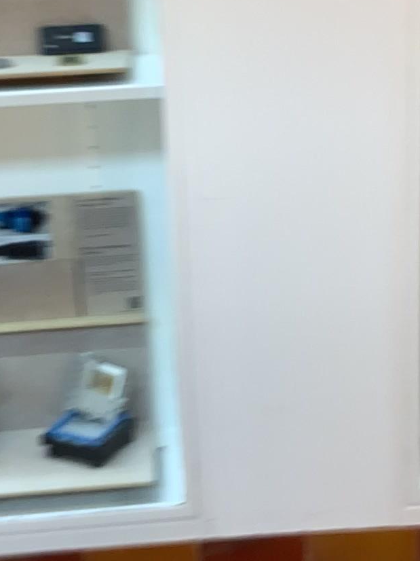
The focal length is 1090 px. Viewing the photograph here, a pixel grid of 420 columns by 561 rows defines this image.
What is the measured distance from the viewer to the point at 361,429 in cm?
244

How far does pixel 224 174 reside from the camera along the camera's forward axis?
87.2 inches

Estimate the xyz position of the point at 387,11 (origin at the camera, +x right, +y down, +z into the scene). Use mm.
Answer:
(351, -529, 2123)

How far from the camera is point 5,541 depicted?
2.47 meters

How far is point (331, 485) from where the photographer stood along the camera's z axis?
98.0 inches

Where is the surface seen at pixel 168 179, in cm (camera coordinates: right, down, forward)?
(-9, -20, 222)

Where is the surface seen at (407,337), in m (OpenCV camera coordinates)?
(0.45, 0.13, 2.52)

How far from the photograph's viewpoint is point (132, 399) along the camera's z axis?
278 cm

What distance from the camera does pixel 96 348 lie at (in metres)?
2.72

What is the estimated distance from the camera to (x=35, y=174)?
2560mm

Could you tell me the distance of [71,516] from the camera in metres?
2.48

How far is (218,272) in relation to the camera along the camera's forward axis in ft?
7.52
